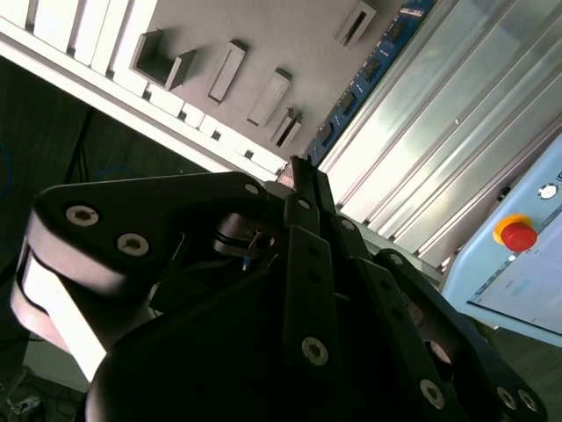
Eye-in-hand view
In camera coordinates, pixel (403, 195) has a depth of 15.3 inches.
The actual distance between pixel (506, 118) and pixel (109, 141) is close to 49.3 inches.
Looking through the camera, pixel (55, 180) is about 54.1 inches away.
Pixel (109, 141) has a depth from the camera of 49.3 inches.
